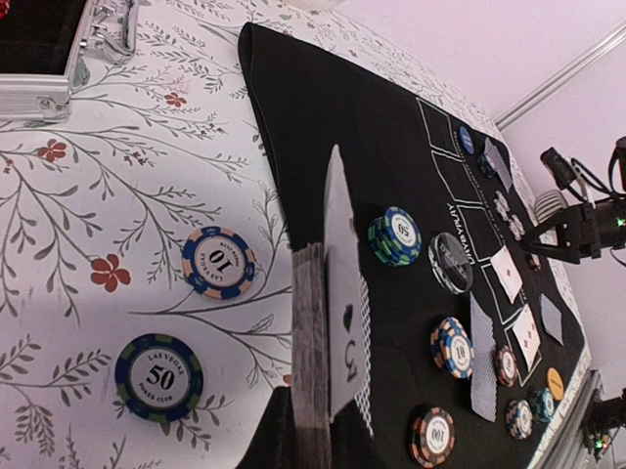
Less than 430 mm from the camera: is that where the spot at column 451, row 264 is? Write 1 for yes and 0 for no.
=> 1
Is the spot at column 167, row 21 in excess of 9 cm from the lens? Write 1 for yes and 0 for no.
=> 1
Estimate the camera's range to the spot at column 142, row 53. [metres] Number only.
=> 0.201
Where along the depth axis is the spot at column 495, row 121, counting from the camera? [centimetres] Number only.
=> 84.0
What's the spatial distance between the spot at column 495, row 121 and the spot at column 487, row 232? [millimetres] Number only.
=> 633
